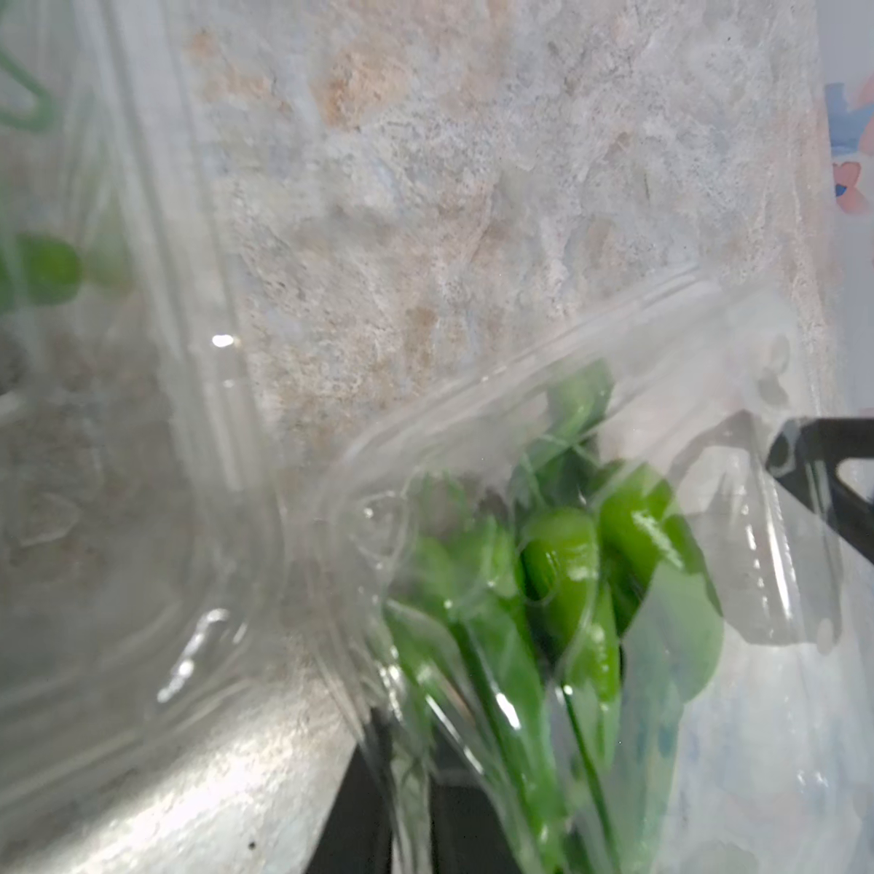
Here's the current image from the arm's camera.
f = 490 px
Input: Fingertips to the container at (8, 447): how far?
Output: About 0.089 meters
